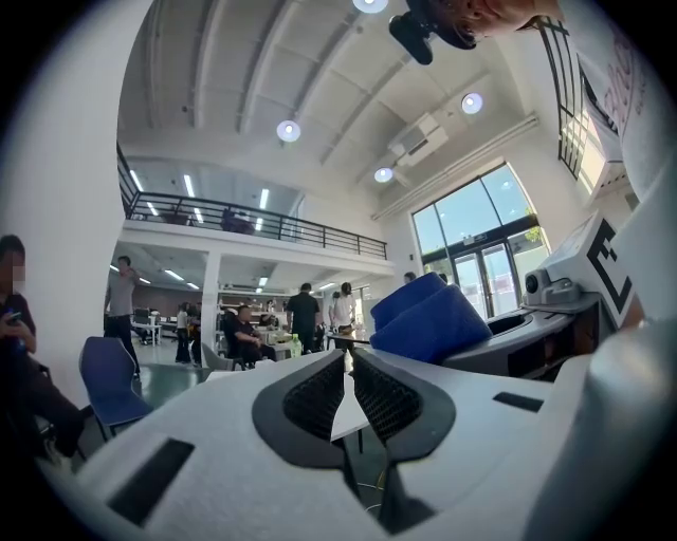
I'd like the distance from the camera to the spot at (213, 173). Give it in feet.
13.3
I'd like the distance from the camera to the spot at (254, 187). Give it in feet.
16.5
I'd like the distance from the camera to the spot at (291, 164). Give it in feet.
14.9
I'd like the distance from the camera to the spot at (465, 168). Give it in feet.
11.8
